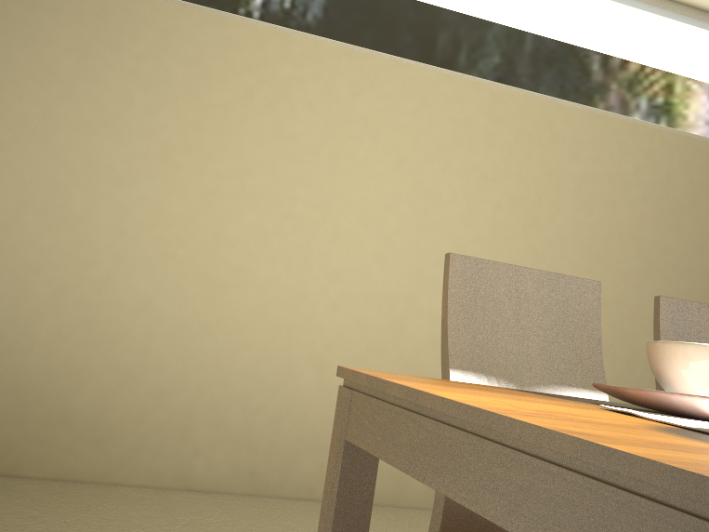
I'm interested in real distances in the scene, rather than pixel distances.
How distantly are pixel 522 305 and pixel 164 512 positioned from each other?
2.24 m

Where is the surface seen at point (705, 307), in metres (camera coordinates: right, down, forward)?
(0.77, 0.09, 1.83)

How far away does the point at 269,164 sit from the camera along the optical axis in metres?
3.92

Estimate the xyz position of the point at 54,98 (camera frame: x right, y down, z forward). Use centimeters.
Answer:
(-132, -74, 362)

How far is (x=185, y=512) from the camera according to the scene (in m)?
3.38

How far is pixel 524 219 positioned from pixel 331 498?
3.34 m

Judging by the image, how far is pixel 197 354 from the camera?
3793mm

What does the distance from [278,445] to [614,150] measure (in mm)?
2418

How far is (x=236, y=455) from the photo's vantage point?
3840 mm

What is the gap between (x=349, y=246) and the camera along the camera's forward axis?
405cm

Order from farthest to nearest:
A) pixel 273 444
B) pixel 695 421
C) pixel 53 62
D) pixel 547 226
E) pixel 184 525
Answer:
pixel 547 226, pixel 273 444, pixel 53 62, pixel 184 525, pixel 695 421

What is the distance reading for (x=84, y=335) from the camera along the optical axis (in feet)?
11.9

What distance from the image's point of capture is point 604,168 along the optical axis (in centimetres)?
453

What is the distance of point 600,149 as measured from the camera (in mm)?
4531

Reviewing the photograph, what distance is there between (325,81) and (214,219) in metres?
0.88

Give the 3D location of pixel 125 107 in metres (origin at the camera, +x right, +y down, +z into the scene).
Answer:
(-1.03, -0.72, 3.71)

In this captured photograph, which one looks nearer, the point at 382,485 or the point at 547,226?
the point at 382,485

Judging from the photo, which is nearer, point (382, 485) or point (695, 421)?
point (695, 421)

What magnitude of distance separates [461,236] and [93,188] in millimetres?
1820

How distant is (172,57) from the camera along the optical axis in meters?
3.79

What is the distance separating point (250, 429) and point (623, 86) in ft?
9.30

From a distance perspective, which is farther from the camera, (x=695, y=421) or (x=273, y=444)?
(x=273, y=444)

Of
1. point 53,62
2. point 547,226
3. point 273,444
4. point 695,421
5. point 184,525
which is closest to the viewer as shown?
point 695,421
